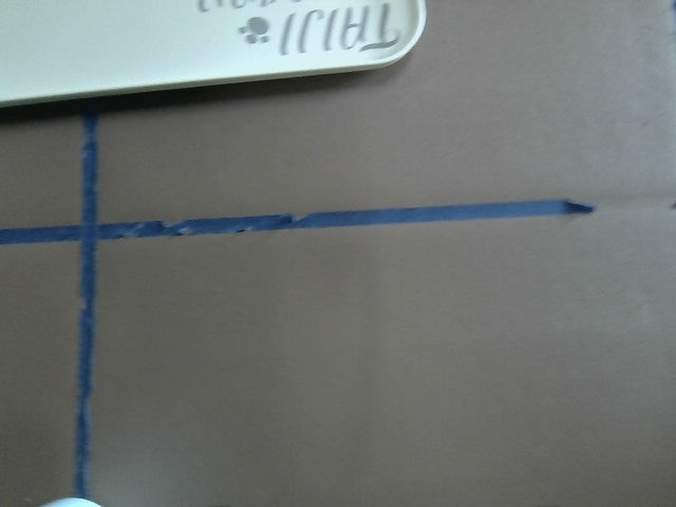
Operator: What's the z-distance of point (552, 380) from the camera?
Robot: About 30.4 cm.
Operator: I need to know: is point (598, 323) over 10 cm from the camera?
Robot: Yes.
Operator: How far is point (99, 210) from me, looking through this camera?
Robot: About 31.1 cm.
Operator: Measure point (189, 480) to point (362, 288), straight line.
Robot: About 15.6 cm.
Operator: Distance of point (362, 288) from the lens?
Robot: About 30.8 cm.
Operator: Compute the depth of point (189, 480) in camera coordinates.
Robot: About 29.4 cm.
